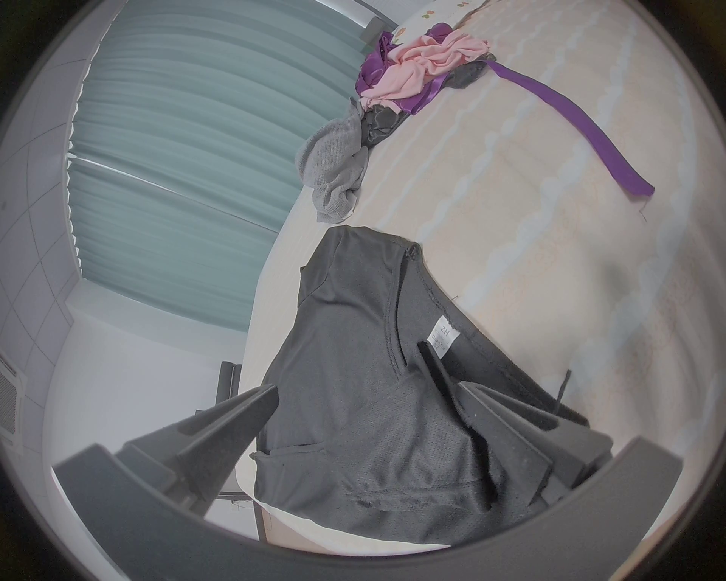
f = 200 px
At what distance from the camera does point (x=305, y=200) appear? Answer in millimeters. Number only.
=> 801
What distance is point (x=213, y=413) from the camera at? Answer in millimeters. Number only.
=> 52
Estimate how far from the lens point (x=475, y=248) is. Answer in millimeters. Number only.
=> 129
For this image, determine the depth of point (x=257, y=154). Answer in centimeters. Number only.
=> 114.2
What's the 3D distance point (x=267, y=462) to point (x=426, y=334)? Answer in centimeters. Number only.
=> 46.4
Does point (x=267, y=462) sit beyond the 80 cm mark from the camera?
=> No.
